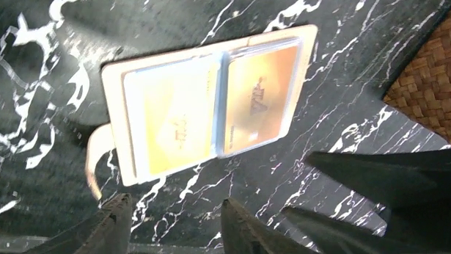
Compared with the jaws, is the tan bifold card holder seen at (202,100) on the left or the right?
right
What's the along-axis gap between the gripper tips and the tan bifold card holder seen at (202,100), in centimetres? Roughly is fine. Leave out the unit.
10
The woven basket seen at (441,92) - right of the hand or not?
yes
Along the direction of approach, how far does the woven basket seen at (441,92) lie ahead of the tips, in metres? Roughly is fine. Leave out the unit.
0.15
